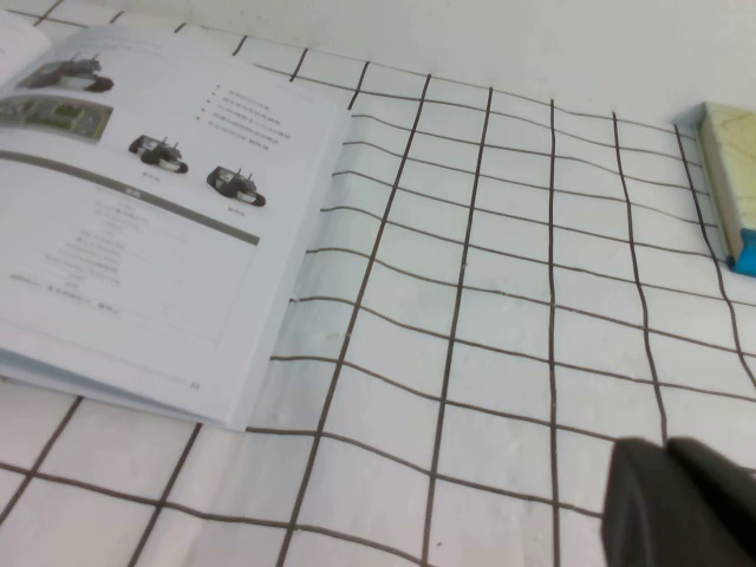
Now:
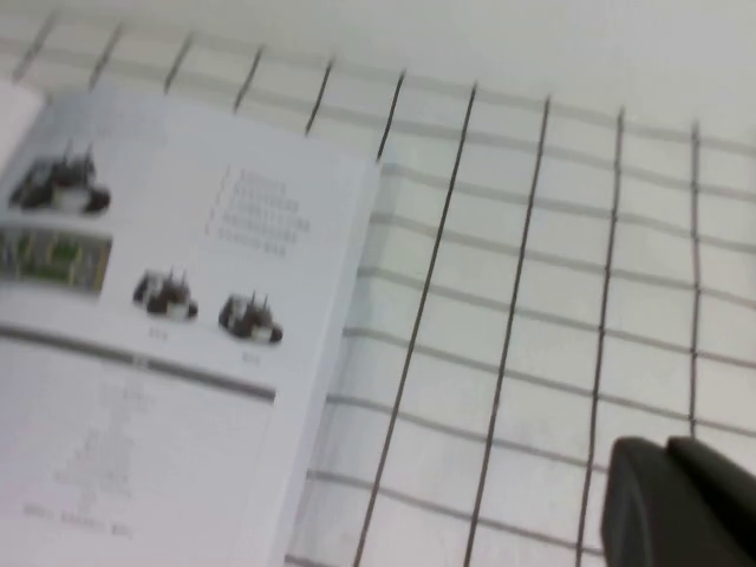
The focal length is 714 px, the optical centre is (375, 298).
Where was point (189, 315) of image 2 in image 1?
[180, 171]
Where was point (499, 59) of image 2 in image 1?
[449, 49]
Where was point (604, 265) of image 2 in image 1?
[548, 186]
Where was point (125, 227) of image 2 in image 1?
[125, 104]
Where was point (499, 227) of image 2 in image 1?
[456, 156]
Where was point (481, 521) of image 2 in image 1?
[458, 340]
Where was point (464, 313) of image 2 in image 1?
[431, 205]
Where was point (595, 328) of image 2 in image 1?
[545, 223]
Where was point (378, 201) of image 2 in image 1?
[349, 132]
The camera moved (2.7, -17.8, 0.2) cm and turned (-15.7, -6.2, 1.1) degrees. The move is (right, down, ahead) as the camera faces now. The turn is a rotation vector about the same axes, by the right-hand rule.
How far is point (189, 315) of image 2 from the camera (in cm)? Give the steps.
Same point in image 1: (180, 171)
Lens distortion: small
With the camera's turn undone = (180, 171) rotated by (15.7, 6.2, -1.1) degrees = (243, -37)
Parallax in y = -37 - 315 = -352 px
Pixels from centre = -37 - 298 = -335 px
Depth = (focal length × move down - pixels from centre × move ahead) / parallax = (714 × (-17.8) - (-335) × 0.2) / (-352) = (-12709.2 - (-67)) / (-352) = -12642.2 / (-352) = 35.9 cm
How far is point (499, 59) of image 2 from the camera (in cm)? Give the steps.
Same point in image 1: (449, 49)
Lens distortion: small
With the camera's turn undone = (449, 49) rotated by (15.7, 6.2, -1.1) degrees = (539, -211)
Parallax in y = -211 - 59 = -270 px
Pixels from centre = -211 - 298 = -509 px
Depth = (focal length × move down - pixels from centre × move ahead) / parallax = (714 × (-17.8) - (-509) × 0.2) / (-270) = (-12709.2 - (-101.8)) / (-270) = -12607.4 / (-270) = 46.7 cm
